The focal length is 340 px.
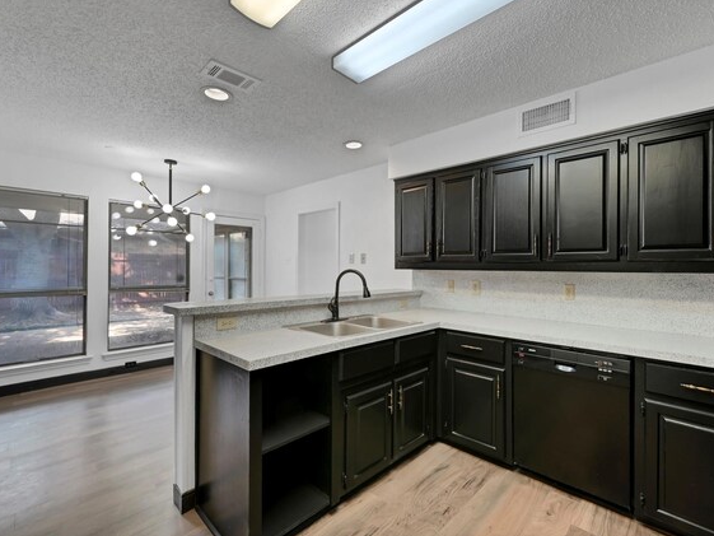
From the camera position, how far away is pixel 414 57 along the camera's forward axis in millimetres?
2004

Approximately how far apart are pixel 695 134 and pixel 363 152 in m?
2.65

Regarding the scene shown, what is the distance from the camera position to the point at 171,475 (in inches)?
92.9

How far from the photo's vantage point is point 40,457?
2.58 m

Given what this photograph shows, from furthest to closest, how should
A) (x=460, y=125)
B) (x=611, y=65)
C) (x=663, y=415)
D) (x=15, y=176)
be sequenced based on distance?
(x=15, y=176), (x=460, y=125), (x=611, y=65), (x=663, y=415)

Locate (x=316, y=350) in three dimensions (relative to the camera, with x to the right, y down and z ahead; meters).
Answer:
(-0.21, 0.43, 1.81)

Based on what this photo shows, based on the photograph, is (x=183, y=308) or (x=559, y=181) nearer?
(x=183, y=308)

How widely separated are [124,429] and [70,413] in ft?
2.65

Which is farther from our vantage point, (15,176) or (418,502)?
(15,176)

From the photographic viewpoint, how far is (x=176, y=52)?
2.01 meters

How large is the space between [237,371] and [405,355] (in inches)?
44.3

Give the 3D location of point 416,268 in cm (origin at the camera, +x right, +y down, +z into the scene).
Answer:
(58, 0, 323)

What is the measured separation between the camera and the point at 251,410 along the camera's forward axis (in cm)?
160

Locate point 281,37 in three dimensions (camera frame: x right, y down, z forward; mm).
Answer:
(-393, -1223, 1839)

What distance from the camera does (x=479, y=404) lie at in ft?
7.91

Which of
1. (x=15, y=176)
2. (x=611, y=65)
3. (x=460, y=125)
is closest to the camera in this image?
(x=611, y=65)

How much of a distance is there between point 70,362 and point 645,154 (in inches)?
232

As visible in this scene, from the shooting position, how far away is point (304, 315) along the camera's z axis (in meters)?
2.48

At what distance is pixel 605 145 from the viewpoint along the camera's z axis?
2128 millimetres

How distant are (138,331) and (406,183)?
421 centimetres

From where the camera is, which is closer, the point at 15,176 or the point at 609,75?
the point at 609,75

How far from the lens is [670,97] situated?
1.90m

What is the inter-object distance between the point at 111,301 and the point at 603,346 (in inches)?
212
